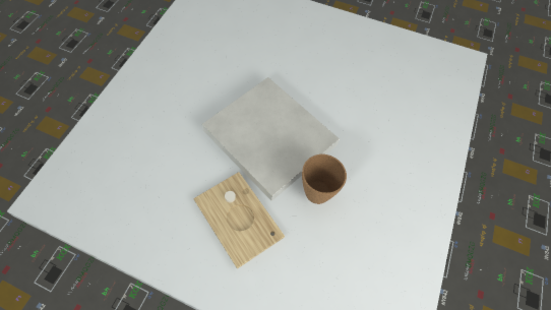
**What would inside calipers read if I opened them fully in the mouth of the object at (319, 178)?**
2.9 inches

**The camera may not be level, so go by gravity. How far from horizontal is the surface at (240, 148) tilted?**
0°

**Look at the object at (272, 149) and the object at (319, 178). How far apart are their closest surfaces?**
0.6 inches

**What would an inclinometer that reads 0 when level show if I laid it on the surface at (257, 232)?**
0°

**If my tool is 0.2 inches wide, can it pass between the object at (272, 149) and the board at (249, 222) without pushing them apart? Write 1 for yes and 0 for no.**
1

